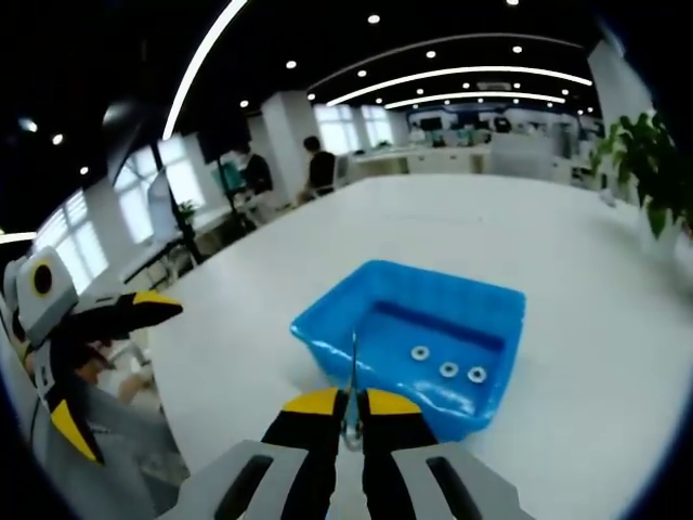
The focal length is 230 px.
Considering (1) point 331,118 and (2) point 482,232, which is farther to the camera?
(1) point 331,118

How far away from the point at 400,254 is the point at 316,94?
5037 millimetres

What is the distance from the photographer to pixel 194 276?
54.4cm

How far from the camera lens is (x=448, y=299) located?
0.659ft

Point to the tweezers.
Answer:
[354, 363]

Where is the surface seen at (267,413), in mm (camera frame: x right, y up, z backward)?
(-74, -124, -173)

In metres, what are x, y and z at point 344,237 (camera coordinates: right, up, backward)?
(-0.010, 0.084, -0.480)

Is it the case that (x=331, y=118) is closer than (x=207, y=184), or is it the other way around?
(x=207, y=184)

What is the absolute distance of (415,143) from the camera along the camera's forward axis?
4.411 m

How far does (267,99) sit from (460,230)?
4172 mm

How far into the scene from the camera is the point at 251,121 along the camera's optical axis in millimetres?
3279

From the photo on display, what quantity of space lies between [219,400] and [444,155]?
2.630 metres

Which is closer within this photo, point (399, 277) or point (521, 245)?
point (399, 277)

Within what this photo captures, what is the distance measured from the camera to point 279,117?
2.970 meters

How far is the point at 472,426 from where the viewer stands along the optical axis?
0.291 ft

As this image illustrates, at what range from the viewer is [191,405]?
18.4 centimetres

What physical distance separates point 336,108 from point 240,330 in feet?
17.803

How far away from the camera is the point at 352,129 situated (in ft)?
14.927
